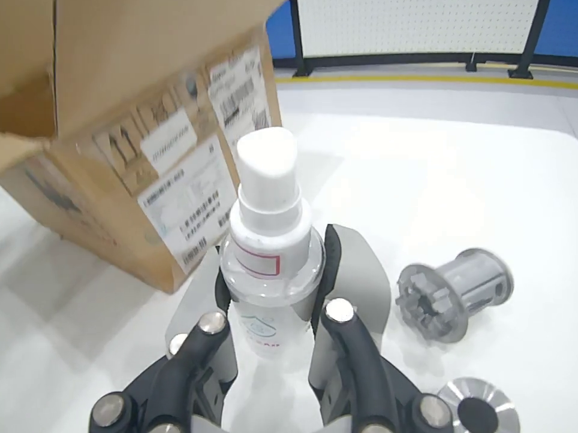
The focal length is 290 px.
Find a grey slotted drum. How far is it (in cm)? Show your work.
Position in the image: (451, 294)
Edges: (400, 311), (513, 283)
Apparent size = sqrt((513 - 400)^2 + (311 - 283)^2) = 116 px
Actual size: about 7.9 cm
Depth = focal length * actual size / apparent size = 290 * 7.9 / 116 = 19.8 cm
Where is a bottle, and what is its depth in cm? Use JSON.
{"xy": [270, 219], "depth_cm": 7.8}
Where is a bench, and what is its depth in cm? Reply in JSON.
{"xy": [449, 176], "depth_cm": 33.0}
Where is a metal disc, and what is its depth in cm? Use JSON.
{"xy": [479, 420], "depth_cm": 13.6}
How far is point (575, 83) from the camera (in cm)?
153.8
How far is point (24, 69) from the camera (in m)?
0.329
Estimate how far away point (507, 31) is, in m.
1.619
